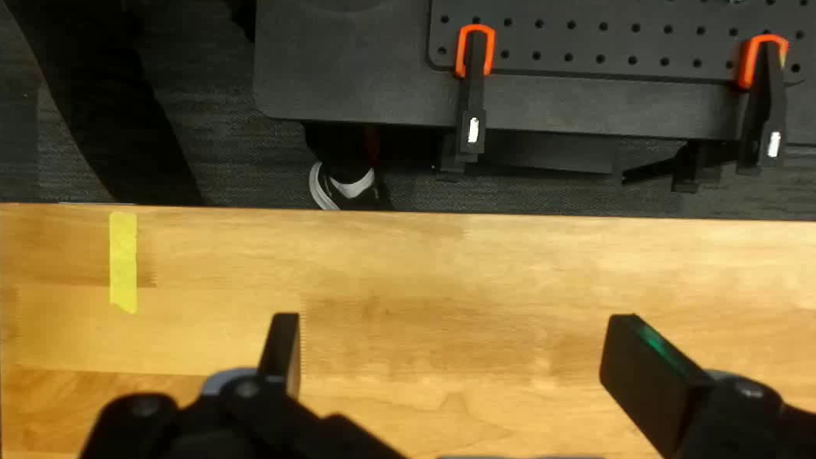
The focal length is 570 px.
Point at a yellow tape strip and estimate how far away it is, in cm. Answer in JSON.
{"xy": [123, 261], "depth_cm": 51.0}
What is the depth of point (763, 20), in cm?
45.9
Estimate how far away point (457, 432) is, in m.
0.50
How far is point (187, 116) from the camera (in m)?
1.30
